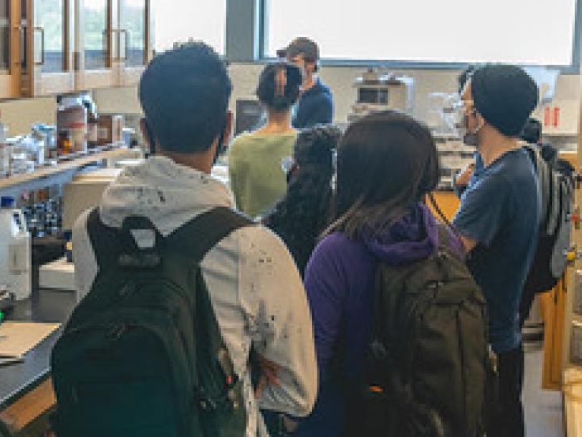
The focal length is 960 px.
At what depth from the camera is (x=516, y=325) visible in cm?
298

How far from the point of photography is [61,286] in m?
3.01

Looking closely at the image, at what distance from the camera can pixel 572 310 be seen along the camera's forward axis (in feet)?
13.3

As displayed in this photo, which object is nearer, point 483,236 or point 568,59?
point 483,236

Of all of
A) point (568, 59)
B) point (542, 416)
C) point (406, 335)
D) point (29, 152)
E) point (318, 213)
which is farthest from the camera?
point (568, 59)

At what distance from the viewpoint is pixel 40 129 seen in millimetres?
3418

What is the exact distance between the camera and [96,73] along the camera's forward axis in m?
3.39

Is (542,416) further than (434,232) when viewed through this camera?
Yes

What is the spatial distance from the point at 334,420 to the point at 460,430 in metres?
0.28

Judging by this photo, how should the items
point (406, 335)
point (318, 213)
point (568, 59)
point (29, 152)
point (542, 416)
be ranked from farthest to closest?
1. point (568, 59)
2. point (542, 416)
3. point (29, 152)
4. point (318, 213)
5. point (406, 335)

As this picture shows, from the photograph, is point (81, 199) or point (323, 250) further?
point (81, 199)

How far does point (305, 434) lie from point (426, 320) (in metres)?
0.41

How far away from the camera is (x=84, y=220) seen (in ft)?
5.50

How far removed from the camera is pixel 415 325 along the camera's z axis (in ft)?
6.51

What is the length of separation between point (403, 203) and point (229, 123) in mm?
536

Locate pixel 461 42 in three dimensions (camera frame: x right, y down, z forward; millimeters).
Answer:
(1085, -1124, 6231)

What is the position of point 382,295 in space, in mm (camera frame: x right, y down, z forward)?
(191, 162, 2033)

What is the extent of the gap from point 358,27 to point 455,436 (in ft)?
15.4

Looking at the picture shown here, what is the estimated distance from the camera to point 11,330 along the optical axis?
2539 mm

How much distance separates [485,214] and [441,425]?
3.07 feet

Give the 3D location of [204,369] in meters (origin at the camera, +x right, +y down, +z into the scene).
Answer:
(-0.14, 0.24, 1.53)

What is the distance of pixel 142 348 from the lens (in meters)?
1.45

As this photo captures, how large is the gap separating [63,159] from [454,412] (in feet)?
6.23
